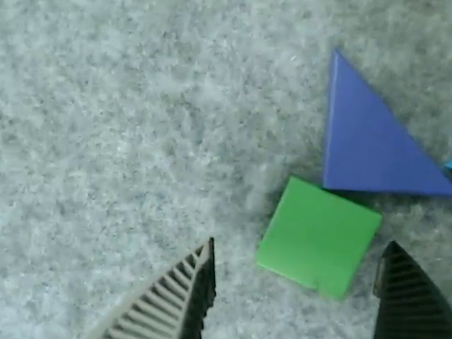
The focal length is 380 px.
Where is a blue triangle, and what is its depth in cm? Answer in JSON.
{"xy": [372, 155], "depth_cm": 13.2}
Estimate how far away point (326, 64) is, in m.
0.14
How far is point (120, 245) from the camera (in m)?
0.15
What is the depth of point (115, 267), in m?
0.15
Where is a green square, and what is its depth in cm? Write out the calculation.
Location: (317, 238)
Edge pixels: (272, 218), (361, 258)
Span in pixels = √((361 − 272)² + (258 − 218)²) = 98 px
True span ≈ 3.5 cm
Distance = focal length × true span ÷ span in pixels = 380 × 3.5 ÷ 98 = 13.6 cm
